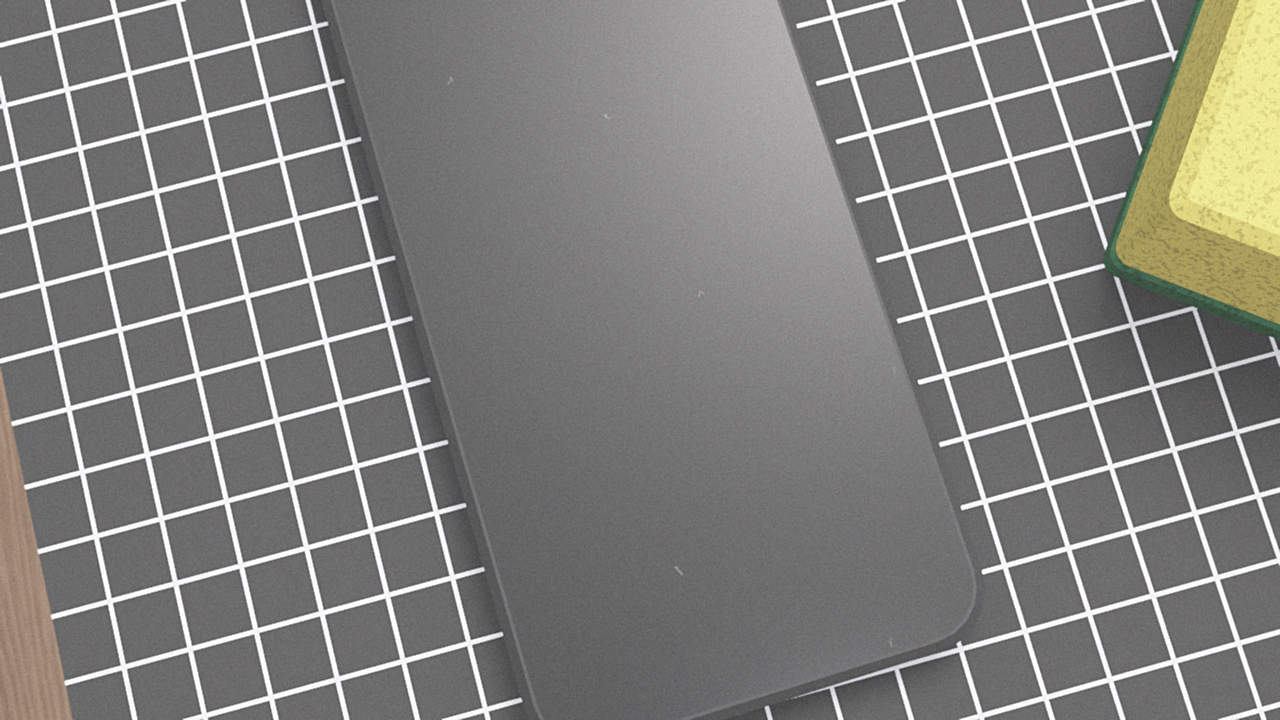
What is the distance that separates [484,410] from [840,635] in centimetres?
6.0

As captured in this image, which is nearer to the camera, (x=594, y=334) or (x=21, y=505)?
(x=594, y=334)

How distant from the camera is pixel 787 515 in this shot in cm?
24.2

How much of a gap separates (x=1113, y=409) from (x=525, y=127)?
0.098 metres

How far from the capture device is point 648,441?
244 millimetres

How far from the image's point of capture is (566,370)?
0.246 meters

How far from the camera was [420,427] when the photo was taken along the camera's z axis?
0.830 feet

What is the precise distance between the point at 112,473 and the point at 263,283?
3.6cm

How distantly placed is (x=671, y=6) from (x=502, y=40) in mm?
26

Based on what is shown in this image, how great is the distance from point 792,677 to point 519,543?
0.141ft

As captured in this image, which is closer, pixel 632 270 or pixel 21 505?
pixel 632 270

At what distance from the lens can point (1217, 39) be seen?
235 mm

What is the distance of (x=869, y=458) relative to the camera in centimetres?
24.4

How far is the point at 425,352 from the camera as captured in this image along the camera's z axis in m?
0.248

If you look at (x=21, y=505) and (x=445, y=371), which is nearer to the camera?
(x=445, y=371)

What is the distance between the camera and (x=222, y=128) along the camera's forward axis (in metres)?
0.261

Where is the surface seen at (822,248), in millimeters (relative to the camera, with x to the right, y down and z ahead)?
(27, -16, 250)

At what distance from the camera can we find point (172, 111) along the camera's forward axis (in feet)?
0.859

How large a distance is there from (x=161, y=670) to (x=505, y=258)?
0.257ft

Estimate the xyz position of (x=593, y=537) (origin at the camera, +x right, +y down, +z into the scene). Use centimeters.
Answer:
(-0.7, 2.5, 24.2)

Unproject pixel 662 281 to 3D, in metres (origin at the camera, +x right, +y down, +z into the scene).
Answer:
(0.003, -0.012, 0.249)
